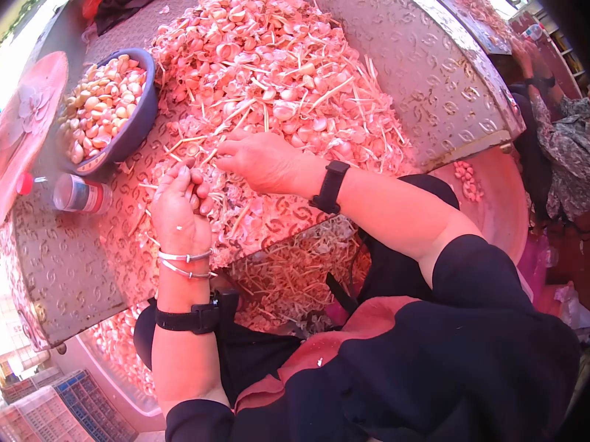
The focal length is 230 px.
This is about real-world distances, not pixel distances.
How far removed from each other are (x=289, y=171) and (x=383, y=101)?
247 mm

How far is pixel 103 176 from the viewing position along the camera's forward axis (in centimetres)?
35.4

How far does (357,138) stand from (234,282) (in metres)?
0.557

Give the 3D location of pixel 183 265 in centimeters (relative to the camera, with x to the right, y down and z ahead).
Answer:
(-11.5, 4.6, 21.3)

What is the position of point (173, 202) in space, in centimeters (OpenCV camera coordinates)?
(-12.6, -2.0, 21.3)

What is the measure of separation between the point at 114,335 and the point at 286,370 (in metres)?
0.521

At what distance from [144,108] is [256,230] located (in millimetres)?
291

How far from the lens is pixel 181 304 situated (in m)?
0.209

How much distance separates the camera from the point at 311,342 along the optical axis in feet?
0.980

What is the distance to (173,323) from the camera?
203mm

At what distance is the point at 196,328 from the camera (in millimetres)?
215

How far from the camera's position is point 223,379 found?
26.8 cm

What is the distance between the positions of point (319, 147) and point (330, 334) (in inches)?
11.25

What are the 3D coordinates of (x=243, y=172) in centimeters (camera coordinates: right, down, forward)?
(-6.5, -6.2, 27.8)

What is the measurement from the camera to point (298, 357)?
30.5cm

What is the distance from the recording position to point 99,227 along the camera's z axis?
0.349 m

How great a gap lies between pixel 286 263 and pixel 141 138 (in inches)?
19.75

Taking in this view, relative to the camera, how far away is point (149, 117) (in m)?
0.335
